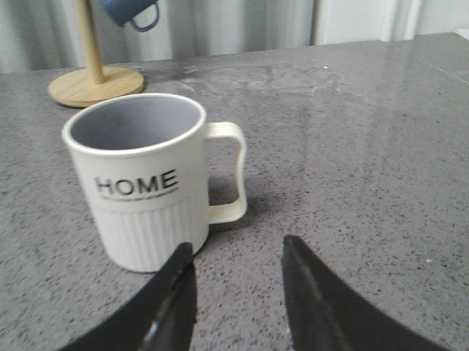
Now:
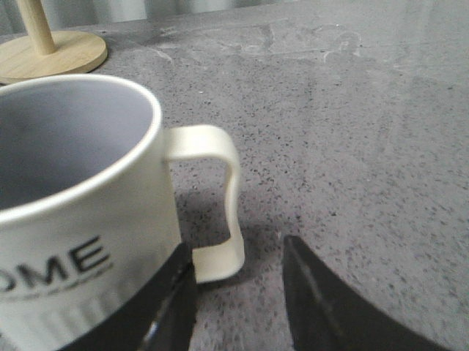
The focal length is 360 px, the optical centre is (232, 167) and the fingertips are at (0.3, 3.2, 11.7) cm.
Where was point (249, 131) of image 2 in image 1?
[252, 141]
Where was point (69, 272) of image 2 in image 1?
[159, 186]
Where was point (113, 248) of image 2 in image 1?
[180, 178]
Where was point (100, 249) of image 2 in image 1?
[174, 177]
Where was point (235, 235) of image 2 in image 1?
[242, 195]
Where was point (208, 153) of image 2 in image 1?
[229, 135]
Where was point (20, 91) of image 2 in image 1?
[118, 102]
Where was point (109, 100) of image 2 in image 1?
[171, 108]
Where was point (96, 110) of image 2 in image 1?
[163, 114]
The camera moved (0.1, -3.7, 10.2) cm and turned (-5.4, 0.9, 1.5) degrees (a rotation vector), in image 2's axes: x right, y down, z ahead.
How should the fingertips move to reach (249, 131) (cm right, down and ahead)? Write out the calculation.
In image 1: (252, 141)
Lens distortion: small
With the camera's turn undone = (252, 141) rotated by (5.4, -0.9, -1.5) degrees = (245, 106)
Shift in y = 106 − 131 = -25 px
Pixels from centre = 106 − 167 = -61 px
Depth = (focal length × move down − pixels from centre × move ahead) ÷ shift = (360 × (-3.7) − (-61) × 10.2) ÷ (-25) = (-1332 − (-622.2)) ÷ (-25) = -709.8 ÷ (-25) = 28.4 cm
Right of the camera = (x − centre x) × depth ÷ focal length = (249 − 232) × 28.4 ÷ 360 = 1.3 cm
Down from the camera = (y − centre y) × depth ÷ focal length = (131 − 167) × 28.4 ÷ 360 = -2.8 cm
From the fingertips = (right, down, depth) − fingertips = (1.3, -2.8, 28.4) − (0.3, 3.2, 11.7) = (1.0, -6.0, 16.7) cm
Between the fingers? no
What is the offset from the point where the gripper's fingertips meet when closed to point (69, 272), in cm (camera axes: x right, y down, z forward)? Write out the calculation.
In image 1: (159, 186)
Lens distortion: small
With the camera's turn undone = (159, 186) rotated by (5.4, -0.9, -1.5) degrees = (153, 154)
Shift in y = 154 − 272 = -118 px
Pixels from centre = 154 − 167 = -13 px
Depth = (focal length × move down − pixels from centre × move ahead) ÷ shift = (360 × (-3.7) − (-13) × 10.2) ÷ (-118) = (-1332 − (-132.6)) ÷ (-118) = -1199.4 ÷ (-118) = 10.2 cm
Right of the camera = (x − centre x) × depth ÷ focal length = (69 − 232) × 10.2 ÷ 360 = -4.6 cm
Down from the camera = (y − centre y) × depth ÷ focal length = (272 − 167) × 10.2 ÷ 360 = 3.0 cm
From the fingertips = (right, down, depth) − fingertips = (-4.6, 3.0, 10.2) − (0.3, 3.2, 11.7) = (-4.9, -0.2, -1.5) cm
Between the fingers? maybe
